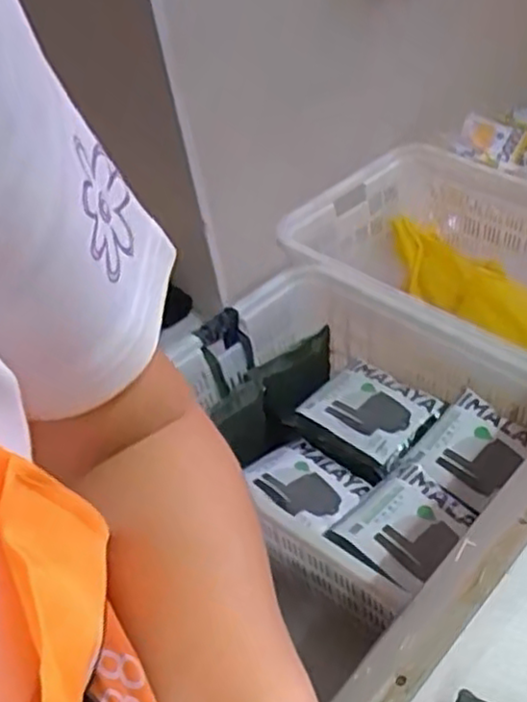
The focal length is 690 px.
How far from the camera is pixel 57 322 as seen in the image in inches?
10.99

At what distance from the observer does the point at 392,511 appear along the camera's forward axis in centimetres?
119.2

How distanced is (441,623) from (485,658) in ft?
0.142

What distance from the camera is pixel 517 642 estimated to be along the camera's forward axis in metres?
0.467

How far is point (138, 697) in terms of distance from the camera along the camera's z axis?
358 mm

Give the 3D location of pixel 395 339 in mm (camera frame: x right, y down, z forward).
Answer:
(285, -11, 1483)

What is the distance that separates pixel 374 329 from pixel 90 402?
1250mm

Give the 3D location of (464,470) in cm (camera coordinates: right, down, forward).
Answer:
(37.8, 22.7, 124.8)

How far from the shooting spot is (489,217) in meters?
1.878

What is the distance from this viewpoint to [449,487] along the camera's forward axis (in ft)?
4.030

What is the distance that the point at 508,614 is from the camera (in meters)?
0.486

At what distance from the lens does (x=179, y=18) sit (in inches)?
64.24

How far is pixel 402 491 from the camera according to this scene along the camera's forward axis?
1225 mm

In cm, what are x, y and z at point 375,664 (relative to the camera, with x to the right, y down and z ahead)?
(8.1, 23.2, 46.9)
